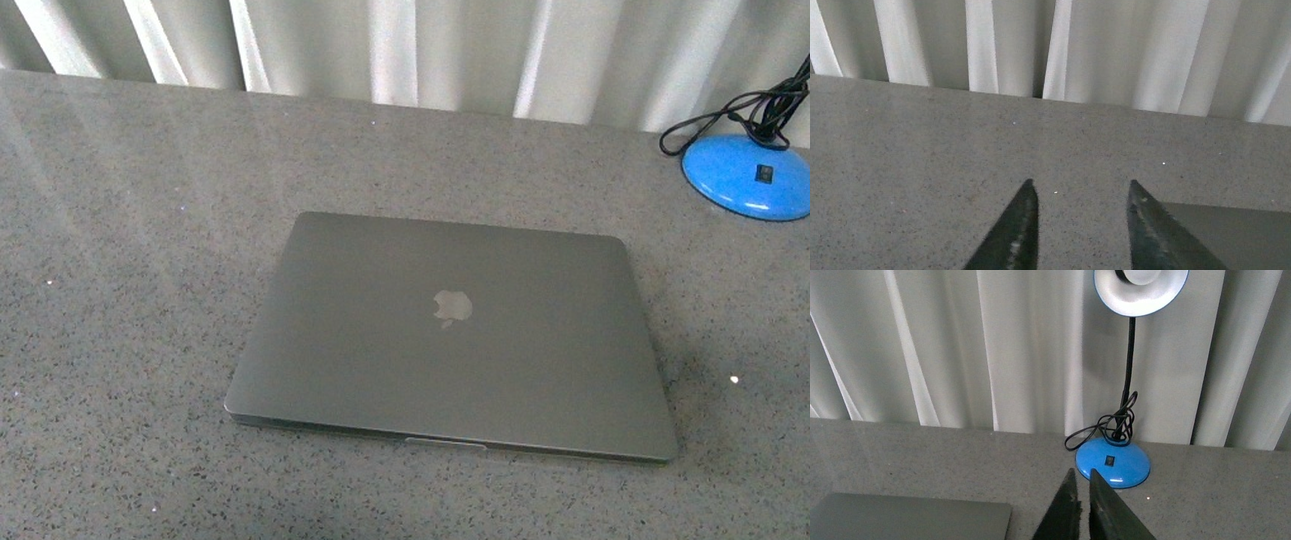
**Measure how far the laptop at (1284, 257) is from the gripper's fingertips.
(a) 0.885 m (b) 0.441 m (c) 0.625 m**
(b)

